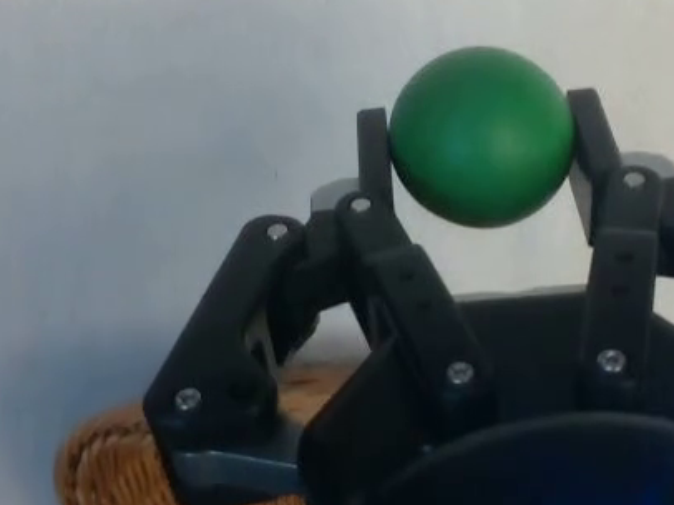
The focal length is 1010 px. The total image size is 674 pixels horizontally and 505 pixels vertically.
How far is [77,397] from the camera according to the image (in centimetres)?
45.2

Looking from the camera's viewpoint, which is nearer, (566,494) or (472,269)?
(566,494)

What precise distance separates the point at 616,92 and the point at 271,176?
135 millimetres

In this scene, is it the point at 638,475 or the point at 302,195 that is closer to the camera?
the point at 638,475

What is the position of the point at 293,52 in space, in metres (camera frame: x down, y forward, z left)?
(-0.072, 0.370, 0.016)

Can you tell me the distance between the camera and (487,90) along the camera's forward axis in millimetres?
200

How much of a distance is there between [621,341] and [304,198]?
0.895 feet

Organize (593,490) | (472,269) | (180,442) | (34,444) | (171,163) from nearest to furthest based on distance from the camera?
(593,490)
(180,442)
(171,163)
(472,269)
(34,444)

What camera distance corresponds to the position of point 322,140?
0.389 meters

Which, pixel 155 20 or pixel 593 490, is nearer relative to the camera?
pixel 593 490

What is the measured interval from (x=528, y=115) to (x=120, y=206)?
237 millimetres

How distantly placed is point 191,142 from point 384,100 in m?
0.075

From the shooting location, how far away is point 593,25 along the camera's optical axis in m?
0.368

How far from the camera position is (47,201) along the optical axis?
1.312ft

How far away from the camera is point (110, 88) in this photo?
1.233ft

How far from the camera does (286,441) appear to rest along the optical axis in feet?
0.499

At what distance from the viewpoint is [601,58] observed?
0.375m

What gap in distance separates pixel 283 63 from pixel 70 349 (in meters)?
0.160

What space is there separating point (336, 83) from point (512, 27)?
0.220 ft

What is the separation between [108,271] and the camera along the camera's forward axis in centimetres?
41.7

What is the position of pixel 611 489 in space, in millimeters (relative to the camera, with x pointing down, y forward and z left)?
(26, 110, -30)

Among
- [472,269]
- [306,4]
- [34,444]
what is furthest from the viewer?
[34,444]

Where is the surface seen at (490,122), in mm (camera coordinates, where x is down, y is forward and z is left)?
(-25, 198, -30)
